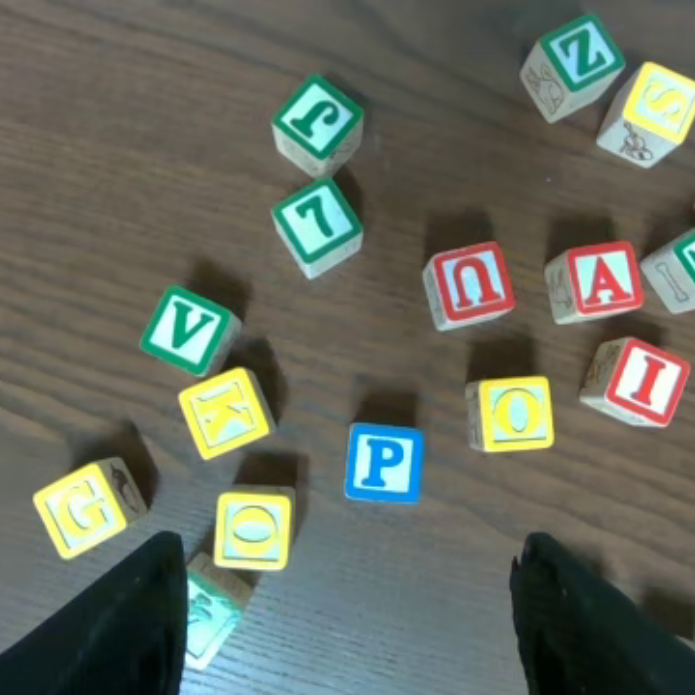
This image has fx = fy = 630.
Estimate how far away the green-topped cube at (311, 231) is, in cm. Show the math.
Physical size ≈ 3.1 cm
Edge pixels: (288, 246), (351, 207)
Apparent size = sqrt((351 - 288)^2 + (246 - 207)^2) = 74 px
Depth = focal length * physical size / apparent size = 630 * 3.1 / 74 = 26.4 cm
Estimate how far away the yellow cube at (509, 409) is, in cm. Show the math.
Physical size ≈ 2.9 cm
Edge pixels: (507, 380), (513, 451)
Apparent size = sqrt((513 - 507)^2 + (451 - 380)^2) = 71 px
Depth = focal length * physical size / apparent size = 630 * 2.9 / 71 = 25.7 cm
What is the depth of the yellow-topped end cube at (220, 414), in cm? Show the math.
Physical size ≈ 3.2 cm
Edge pixels: (190, 426), (262, 398)
Apparent size = sqrt((262 - 190)^2 + (426 - 398)^2) = 77 px
Depth = focal length * physical size / apparent size = 630 * 3.2 / 77 = 26.2 cm
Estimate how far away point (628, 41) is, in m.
0.31
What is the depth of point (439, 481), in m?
0.29
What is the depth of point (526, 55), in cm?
30.7
